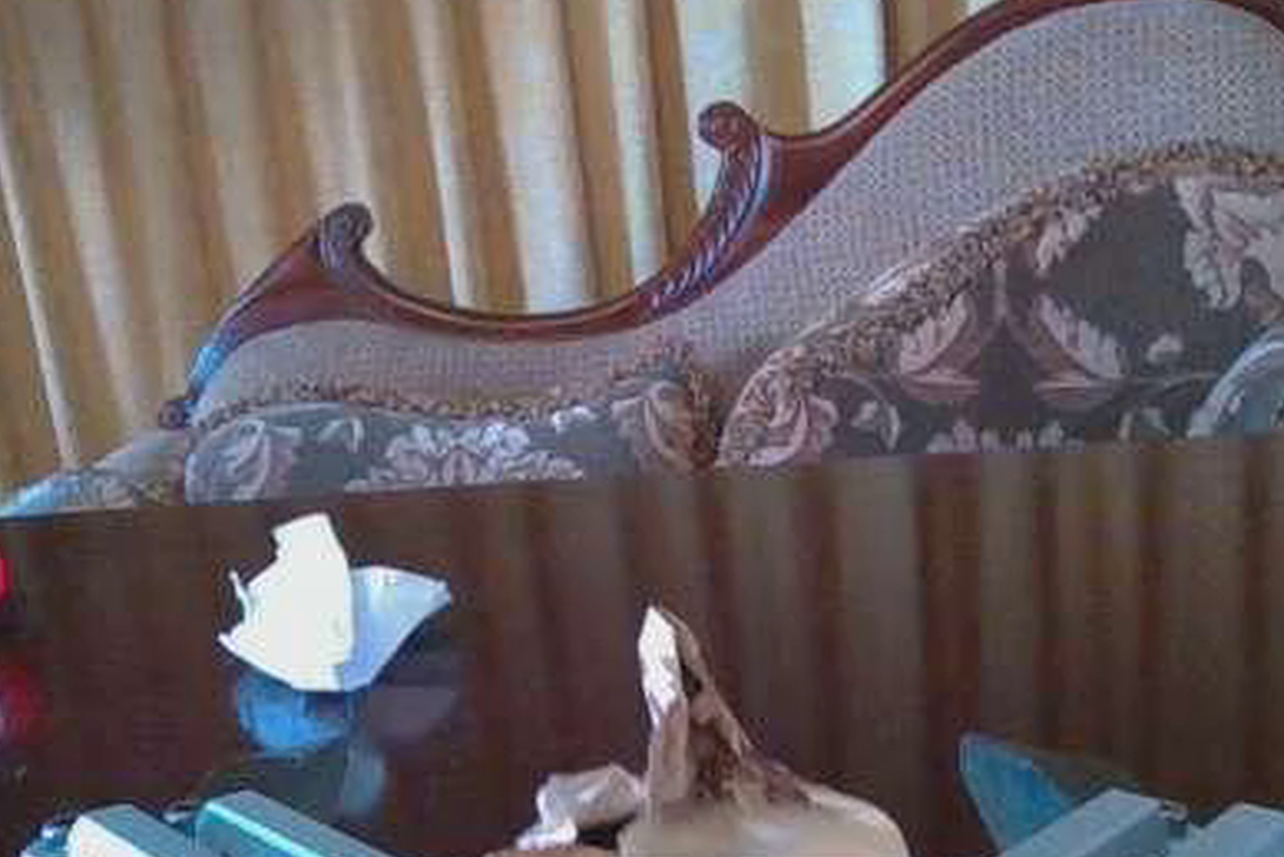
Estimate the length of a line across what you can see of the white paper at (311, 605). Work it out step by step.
Real size ~ 6.2 cm
Edges: (253, 572), (396, 654)
Size in pixels = sqrt((396 - 253)**2 + (654 - 572)**2) = 165 px
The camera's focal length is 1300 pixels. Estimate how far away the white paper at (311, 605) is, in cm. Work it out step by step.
Depth = focal length * real size / size in pixels = 1300 * 6.2 / 165 = 48.8 cm
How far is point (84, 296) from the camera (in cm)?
259.5
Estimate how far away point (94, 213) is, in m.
2.545
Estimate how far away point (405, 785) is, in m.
0.394
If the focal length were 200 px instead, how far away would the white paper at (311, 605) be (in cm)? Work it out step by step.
Depth = focal length * real size / size in pixels = 200 * 6.2 / 165 = 7.5 cm
